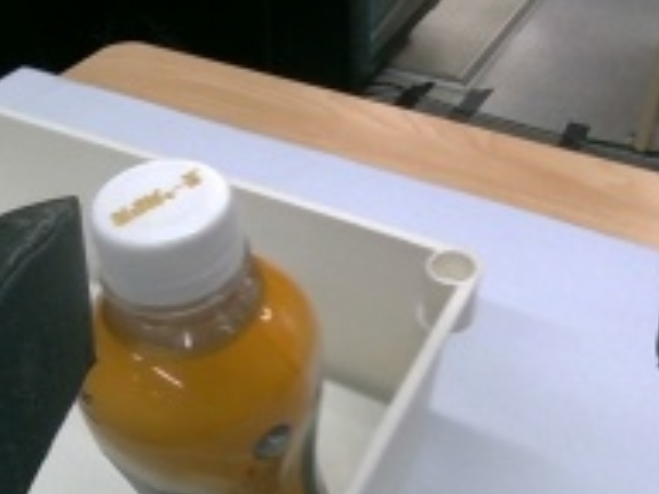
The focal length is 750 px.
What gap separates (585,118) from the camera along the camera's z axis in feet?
5.691

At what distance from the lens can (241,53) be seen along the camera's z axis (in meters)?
1.502

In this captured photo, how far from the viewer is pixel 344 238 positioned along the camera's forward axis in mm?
282

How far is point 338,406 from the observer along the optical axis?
0.313m

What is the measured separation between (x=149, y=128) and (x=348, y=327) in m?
0.246

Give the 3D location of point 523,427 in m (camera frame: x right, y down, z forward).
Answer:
(0.079, 0.073, 0.304)

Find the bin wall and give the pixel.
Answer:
(382,406)

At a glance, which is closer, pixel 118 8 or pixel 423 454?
pixel 423 454

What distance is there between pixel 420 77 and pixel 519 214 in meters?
1.581

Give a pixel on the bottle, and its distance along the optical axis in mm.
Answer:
(200, 385), 157 mm

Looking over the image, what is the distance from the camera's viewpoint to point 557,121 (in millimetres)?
1725

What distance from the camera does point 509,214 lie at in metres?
0.402

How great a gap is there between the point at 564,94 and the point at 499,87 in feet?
0.522

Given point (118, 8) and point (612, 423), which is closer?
point (612, 423)

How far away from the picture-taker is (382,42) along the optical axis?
1839 mm

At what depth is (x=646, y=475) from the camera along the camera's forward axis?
28.5 cm

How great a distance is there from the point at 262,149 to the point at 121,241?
323 mm

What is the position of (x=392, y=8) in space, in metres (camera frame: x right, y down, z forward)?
(0.158, -0.590, 1.819)

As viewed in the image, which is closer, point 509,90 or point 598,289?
point 598,289
